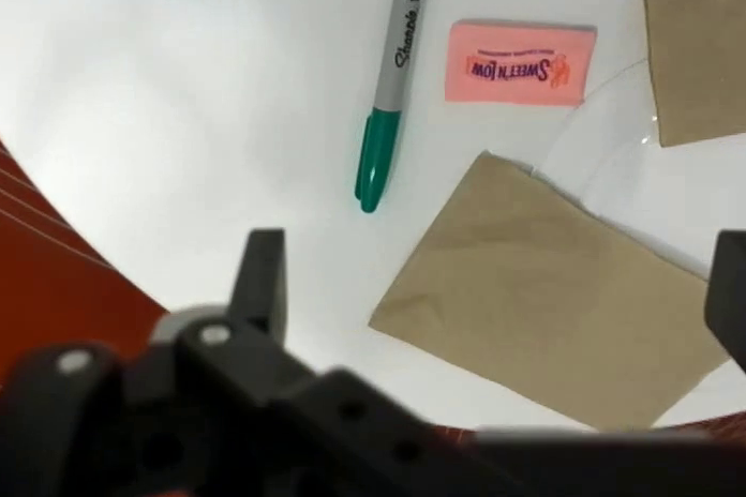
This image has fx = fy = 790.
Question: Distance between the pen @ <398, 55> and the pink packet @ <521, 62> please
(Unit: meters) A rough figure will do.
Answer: roughly 0.06 m

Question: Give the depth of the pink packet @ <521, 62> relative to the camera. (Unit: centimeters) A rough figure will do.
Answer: 34 cm.

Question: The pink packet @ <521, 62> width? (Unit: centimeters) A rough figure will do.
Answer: I'd say 4 cm.

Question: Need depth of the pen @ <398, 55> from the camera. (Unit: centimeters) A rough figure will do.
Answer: It's roughly 34 cm from the lens.

